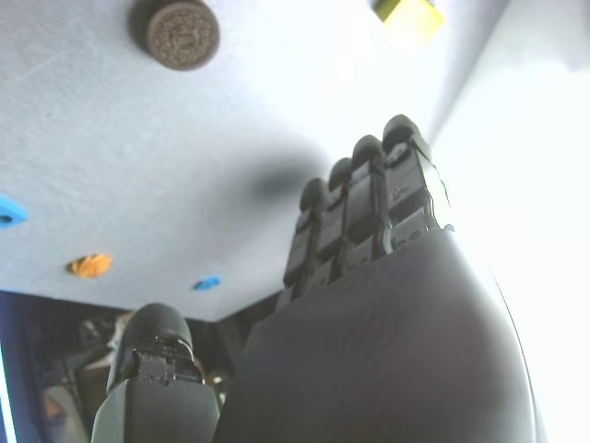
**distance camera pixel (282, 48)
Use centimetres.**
Depth: 23.3 cm.

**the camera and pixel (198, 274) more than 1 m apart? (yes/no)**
no

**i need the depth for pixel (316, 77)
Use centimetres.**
27.6 cm.

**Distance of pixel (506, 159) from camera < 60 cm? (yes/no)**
yes

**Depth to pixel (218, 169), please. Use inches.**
Approximately 12.8 in.

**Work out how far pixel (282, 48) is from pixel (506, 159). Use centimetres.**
Somewhere around 35.4 cm.

